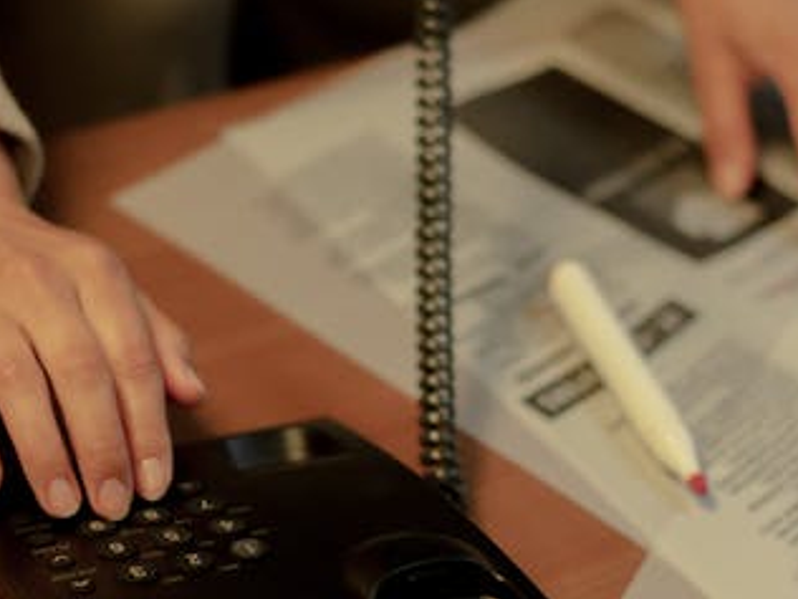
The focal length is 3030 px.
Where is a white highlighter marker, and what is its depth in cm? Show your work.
Pixel: (625, 372)
Endpoints: (556, 264), (705, 494)
Apparent size = sqrt((705 - 556)^2 + (494 - 264)^2) = 274 px
Real size ≈ 9.9 cm
Distance from the camera = focal length * real size / apparent size = 3030 * 9.9 / 274 = 109.5 cm
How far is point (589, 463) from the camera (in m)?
1.071
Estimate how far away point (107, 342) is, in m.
1.021
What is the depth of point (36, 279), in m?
1.029
